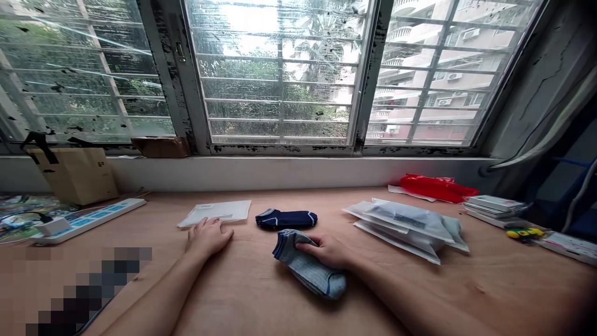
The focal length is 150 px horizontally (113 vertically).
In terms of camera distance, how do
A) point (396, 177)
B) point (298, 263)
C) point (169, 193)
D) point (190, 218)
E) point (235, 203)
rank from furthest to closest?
point (396, 177) > point (169, 193) > point (235, 203) > point (190, 218) > point (298, 263)

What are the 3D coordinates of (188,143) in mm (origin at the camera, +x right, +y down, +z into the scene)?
(-515, -156, 689)

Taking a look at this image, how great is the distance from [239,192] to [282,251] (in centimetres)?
47.9

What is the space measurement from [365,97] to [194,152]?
87.1 cm

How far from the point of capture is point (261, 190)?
28.95 inches

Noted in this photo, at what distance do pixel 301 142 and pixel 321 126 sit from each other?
0.147 meters

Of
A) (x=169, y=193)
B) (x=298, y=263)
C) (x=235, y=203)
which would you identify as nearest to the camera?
(x=298, y=263)

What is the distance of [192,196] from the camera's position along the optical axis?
671 millimetres

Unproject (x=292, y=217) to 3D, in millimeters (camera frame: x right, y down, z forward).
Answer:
(-19, 209, 475)

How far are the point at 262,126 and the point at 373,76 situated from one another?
563 mm

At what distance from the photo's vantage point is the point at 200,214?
1.687ft

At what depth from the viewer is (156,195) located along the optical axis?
66.4cm

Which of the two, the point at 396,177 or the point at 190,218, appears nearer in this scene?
the point at 190,218

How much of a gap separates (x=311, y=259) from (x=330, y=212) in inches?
9.87

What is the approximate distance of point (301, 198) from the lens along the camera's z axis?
65.4 cm

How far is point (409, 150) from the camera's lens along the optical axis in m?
0.888

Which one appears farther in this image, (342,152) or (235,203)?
(342,152)

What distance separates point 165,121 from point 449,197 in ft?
4.487

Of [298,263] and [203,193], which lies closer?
[298,263]

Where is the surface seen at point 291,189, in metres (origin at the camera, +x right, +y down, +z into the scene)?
(-0.035, 0.142, 0.750)

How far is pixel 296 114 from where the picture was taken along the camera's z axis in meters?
0.699

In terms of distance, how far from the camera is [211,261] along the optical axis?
0.340 m

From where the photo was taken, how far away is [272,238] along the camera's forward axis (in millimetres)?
421
